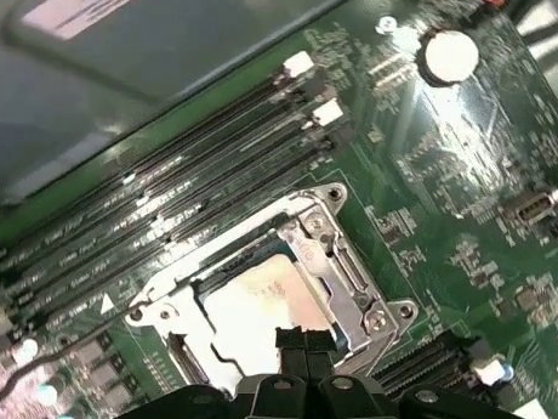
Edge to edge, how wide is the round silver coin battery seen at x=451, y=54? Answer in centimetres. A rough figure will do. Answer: 2 centimetres
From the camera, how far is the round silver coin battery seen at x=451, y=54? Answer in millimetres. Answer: 186 millimetres
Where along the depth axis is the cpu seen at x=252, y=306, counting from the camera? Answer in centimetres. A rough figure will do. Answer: 19 centimetres
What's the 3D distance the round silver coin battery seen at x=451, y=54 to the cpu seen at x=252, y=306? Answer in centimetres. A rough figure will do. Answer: 13 centimetres
